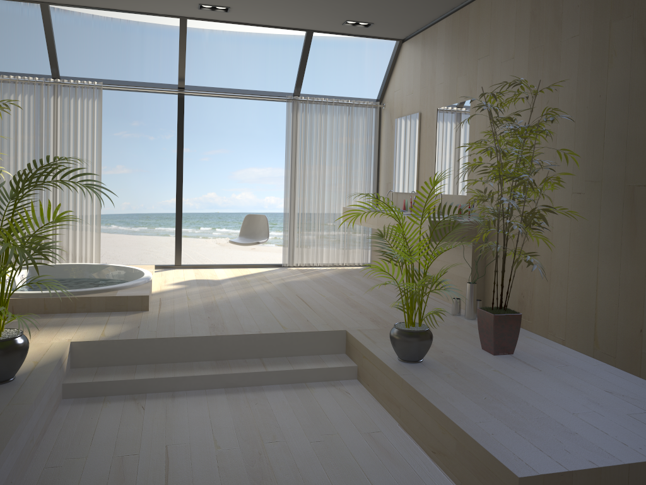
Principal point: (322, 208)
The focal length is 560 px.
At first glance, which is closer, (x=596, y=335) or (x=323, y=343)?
(x=596, y=335)

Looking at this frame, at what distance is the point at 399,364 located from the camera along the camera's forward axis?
3.28 meters

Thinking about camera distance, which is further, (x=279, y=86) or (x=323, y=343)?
(x=279, y=86)

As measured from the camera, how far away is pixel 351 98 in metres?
7.10

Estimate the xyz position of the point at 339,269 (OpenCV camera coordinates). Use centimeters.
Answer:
(21, 75, 688)

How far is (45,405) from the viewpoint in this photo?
2.84 metres

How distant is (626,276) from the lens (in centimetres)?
328

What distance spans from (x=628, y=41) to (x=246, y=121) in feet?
46.8

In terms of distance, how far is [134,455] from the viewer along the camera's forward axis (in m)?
2.64

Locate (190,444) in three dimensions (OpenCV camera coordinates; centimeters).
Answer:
(-66, 117, 277)

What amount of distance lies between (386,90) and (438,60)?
1399 mm

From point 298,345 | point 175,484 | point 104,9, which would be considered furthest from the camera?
point 104,9

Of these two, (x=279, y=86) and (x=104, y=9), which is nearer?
(x=104, y=9)

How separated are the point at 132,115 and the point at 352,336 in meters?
13.8

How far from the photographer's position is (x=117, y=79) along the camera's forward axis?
1575 cm

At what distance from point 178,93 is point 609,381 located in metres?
5.16

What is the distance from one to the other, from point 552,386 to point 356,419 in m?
1.07

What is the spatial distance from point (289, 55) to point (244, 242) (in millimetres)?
11827

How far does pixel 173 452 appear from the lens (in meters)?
2.69

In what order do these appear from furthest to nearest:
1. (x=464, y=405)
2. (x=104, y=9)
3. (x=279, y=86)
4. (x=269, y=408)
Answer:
(x=279, y=86) → (x=104, y=9) → (x=269, y=408) → (x=464, y=405)

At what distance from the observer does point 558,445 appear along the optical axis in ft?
7.53

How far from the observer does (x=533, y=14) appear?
13.7 feet

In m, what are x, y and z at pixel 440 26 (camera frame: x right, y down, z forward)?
(1.18, -1.83, 5.61)
